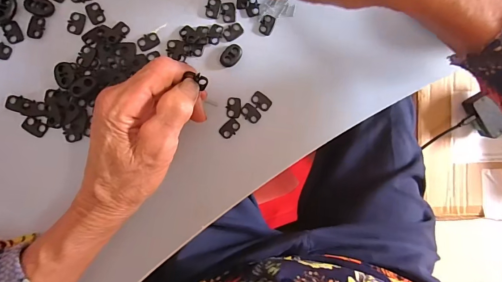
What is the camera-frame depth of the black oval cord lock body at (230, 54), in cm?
28.8
